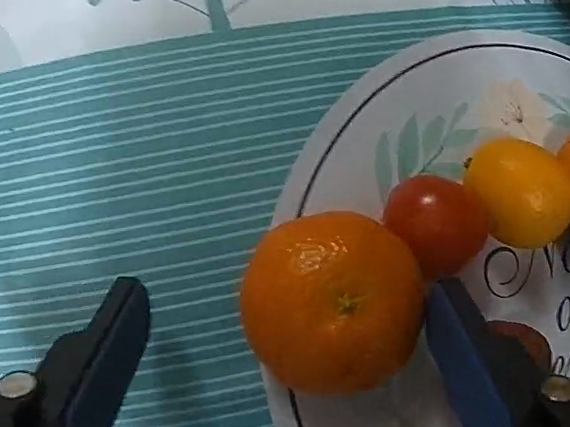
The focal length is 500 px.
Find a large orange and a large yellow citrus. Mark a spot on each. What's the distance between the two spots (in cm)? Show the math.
Large orange: at (331, 292), depth ~ 10.4 cm
Large yellow citrus: at (518, 178), depth ~ 12.9 cm
Difference in the image plane ~ 6.0 cm
Depth difference = 12.9 - 10.4 = 2.5 cm
Distance = sqrt(difference in the image plane**2 + depth difference**2) = sqrt(6.0**2 + 2.5**2) = 6.5 cm
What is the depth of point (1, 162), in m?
0.138
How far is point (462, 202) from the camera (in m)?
0.129
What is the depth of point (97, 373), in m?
0.082
